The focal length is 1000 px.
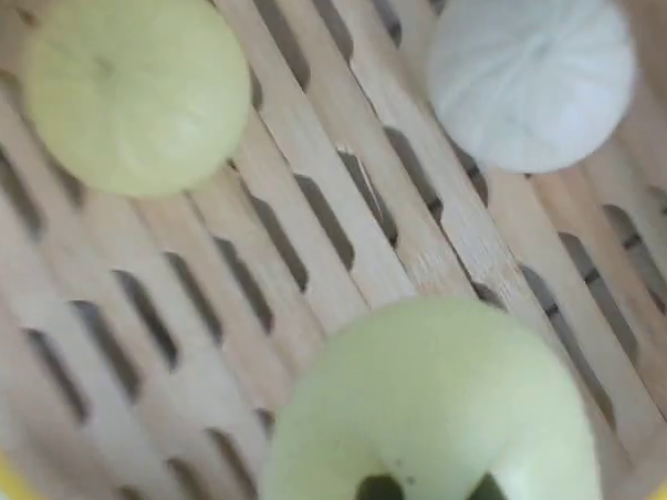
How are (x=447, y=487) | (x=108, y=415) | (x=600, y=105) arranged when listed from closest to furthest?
(x=447, y=487) → (x=600, y=105) → (x=108, y=415)

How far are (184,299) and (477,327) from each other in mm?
172

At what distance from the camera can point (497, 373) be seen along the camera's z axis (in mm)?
119

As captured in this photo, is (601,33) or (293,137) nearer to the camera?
(601,33)

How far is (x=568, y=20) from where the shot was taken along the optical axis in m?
0.254

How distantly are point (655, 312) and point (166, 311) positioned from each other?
0.137 meters

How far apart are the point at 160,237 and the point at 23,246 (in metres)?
0.036

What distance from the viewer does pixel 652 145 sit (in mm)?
281

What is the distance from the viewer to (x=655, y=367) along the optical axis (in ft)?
0.888

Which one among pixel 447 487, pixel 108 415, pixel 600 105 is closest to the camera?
pixel 447 487

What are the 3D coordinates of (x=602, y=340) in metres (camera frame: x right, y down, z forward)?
(0.076, 0.025, 0.279)

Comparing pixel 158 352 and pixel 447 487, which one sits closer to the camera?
pixel 447 487

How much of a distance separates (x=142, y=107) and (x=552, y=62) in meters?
0.105

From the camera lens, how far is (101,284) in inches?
11.19

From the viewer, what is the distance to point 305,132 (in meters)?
0.288

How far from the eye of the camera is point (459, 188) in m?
0.288

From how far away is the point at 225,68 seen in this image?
0.264 meters

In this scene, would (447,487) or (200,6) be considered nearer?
(447,487)

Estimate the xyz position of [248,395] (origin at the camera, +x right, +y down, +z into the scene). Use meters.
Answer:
(-0.024, 0.041, 0.283)

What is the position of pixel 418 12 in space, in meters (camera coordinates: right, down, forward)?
(0.025, -0.068, 0.291)

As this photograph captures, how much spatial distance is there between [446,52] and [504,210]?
5.1 cm

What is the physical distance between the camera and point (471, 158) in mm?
292

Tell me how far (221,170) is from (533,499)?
0.187 meters
